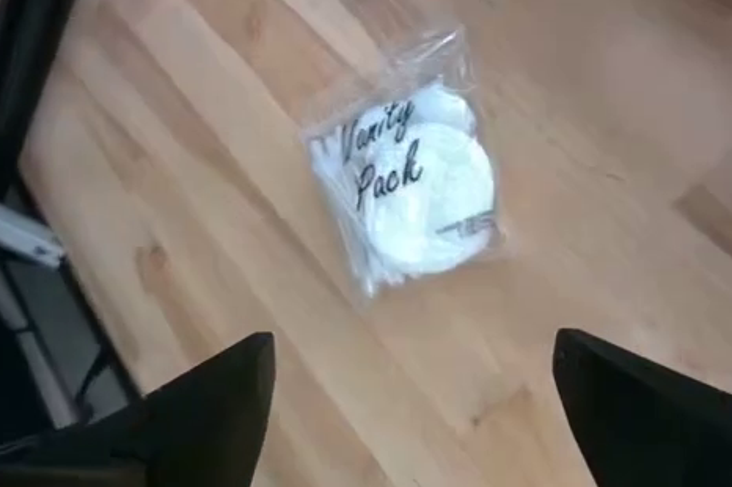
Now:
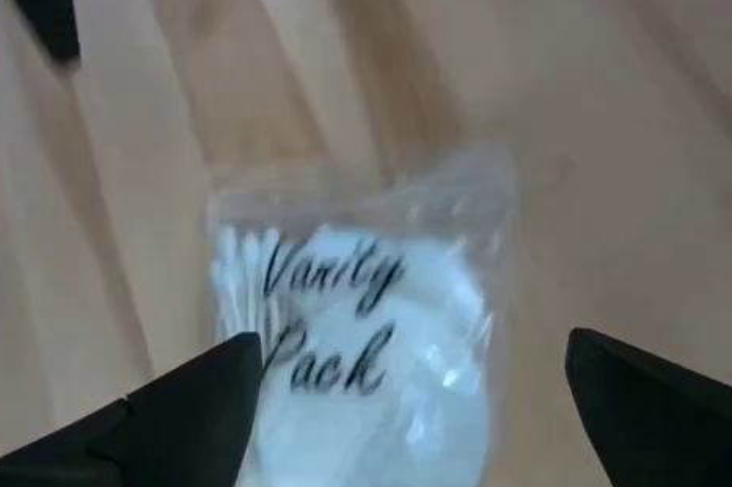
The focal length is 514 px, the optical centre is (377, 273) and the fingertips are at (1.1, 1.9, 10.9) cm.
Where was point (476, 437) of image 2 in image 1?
[483, 175]
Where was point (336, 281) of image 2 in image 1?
[380, 131]
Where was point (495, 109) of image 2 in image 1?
out of view
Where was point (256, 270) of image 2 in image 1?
[337, 152]
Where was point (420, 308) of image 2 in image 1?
[429, 123]
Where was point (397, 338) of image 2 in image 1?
[422, 143]
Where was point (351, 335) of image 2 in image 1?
[397, 154]
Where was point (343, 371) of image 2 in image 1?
[399, 175]
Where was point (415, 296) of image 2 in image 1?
[424, 118]
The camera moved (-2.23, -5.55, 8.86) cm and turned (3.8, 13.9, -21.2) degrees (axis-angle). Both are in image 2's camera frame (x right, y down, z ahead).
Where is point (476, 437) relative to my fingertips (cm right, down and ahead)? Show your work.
Match in image 1: (483, 175)
Lens distortion: small
Corrected for the turn = (483, 175) rotated by (-3.8, -13.9, 21.2) degrees = (380, 232)
Parallax in y = 232 − 437 = -205 px
Pixels from centre = 232 − 273 = -41 px
Depth = (focal length × move down − pixels from centre × move ahead) ÷ parallax = (514 × (-5.55) − (-41) × 8.86) ÷ (-205) = (-2852.7 − (-363.26)) ÷ (-205) = -2489.44 ÷ (-205) = 12.1 cm
Right of the camera = (x − centre x) × depth ÷ focal length = (476 − 377) × 12.1 ÷ 514 = 2.3 cm
Down from the camera = (y − centre y) × depth ÷ focal length = (437 − 273) × 12.1 ÷ 514 = 3.9 cm
Offset = (right, down, depth) − fingertips = (2.3, 3.9, 12.1) − (1.1, 1.9, 10.9) = (1.2, 2.0, 1.2) cm
If I closed now, would that point be between the fingertips? no
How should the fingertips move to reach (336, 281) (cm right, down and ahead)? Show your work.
Match in image 1: (380, 131)
Lens distortion: small
Corrected for the turn = (380, 131) rotated by (-3.8, -13.9, 21.2) degrees = (303, 152)
Parallax in y = 152 − 281 = -129 px
Pixels from centre = 152 − 273 = -121 px
Depth = (focal length × move down − pixels from centre × move ahead) ÷ parallax = (514 × (-5.55) − (-121) × 8.86) ÷ (-129) = (-2852.7 − (-1072.06)) ÷ (-129) = -1780.64 ÷ (-129) = 13.8 cm
Right of the camera = (x − centre x) × depth ÷ focal length = (336 − 377) × 13.8 ÷ 514 = -1.1 cm
Down from the camera = (y − centre y) × depth ÷ focal length = (281 − 273) × 13.8 ÷ 514 = 0.2 cm
Offset = (right, down, depth) − fingertips = (-1.1, 0.2, 13.8) − (1.1, 1.9, 10.9) = (-2.2, -1.7, 2.9) cm
If I closed now, would that point be between the fingertips? no
